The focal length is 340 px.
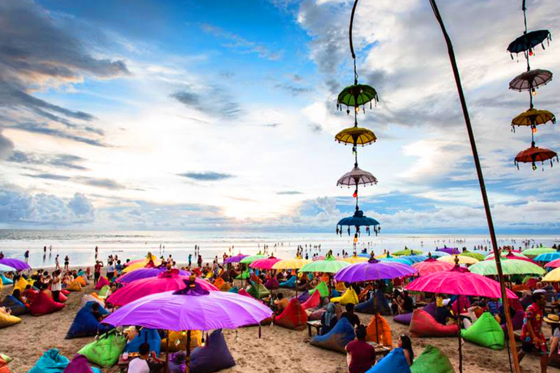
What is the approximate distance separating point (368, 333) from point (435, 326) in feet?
9.02

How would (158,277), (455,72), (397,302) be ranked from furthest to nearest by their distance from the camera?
1. (397,302)
2. (158,277)
3. (455,72)

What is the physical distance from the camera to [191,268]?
1269 inches

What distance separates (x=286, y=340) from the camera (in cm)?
1048

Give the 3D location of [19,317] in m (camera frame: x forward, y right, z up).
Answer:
(13.43, -10.39, -5.24)

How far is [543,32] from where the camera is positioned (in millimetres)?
8749

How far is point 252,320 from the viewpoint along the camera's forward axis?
13.2 feet

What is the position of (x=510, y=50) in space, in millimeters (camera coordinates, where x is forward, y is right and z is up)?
(9577, 6544, 3831)

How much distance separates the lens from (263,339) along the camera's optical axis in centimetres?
1054

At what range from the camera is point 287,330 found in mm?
11574

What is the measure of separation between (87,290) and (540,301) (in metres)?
22.0

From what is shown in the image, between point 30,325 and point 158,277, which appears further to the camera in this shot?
point 30,325

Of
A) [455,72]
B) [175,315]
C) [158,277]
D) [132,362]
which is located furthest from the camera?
[158,277]

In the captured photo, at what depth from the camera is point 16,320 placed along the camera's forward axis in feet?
40.4

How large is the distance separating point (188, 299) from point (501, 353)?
29.7 ft

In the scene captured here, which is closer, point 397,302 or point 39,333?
point 39,333

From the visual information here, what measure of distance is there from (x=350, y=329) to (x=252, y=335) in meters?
3.64

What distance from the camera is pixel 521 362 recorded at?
26.8 feet

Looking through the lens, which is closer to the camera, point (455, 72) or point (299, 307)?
point (455, 72)

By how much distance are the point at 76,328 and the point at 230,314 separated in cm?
925

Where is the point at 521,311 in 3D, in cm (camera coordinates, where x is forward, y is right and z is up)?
(1019, 747, -389)

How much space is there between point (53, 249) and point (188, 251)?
80.7ft

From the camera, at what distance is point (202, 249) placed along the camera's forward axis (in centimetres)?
7385
